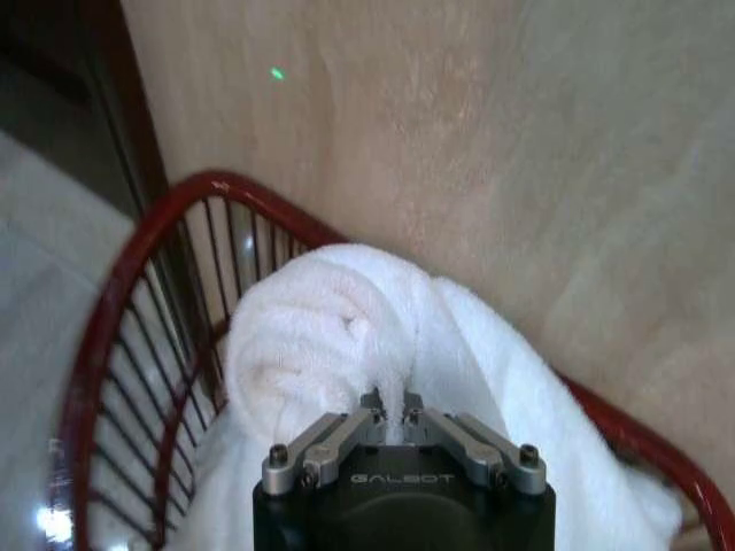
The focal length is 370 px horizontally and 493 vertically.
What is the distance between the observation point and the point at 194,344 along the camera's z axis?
0.369 meters

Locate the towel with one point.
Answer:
(333, 346)
